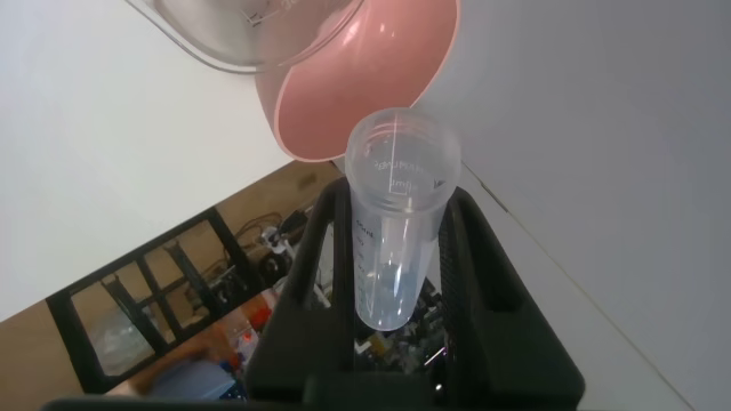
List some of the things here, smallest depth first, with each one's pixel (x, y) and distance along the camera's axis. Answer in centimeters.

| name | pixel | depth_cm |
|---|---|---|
| pink cup | [390, 53] | 29.9 |
| black metal frame | [87, 369] | 70.9 |

